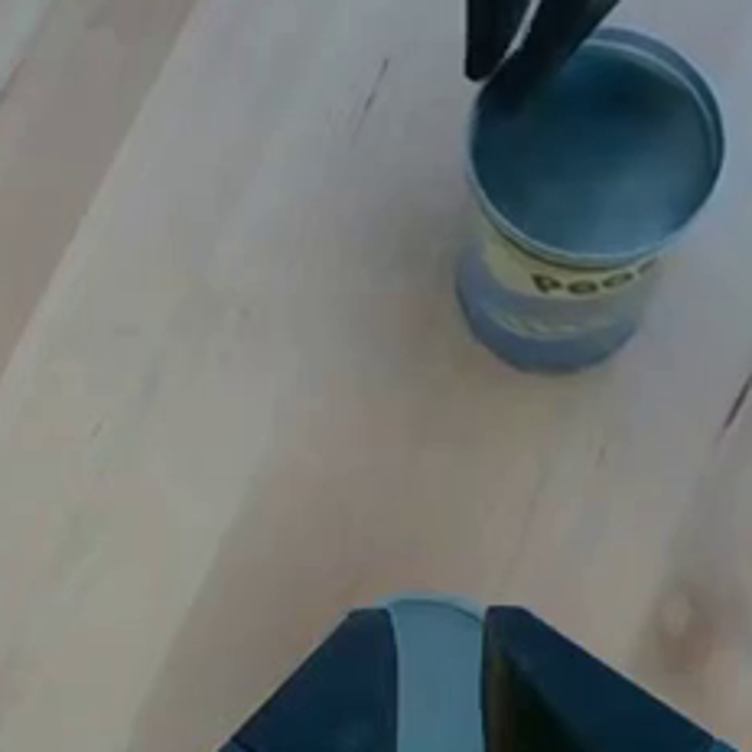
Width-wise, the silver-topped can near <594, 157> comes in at 59 mm.
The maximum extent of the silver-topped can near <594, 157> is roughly 109 mm.
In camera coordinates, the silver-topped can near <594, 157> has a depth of 280 mm.
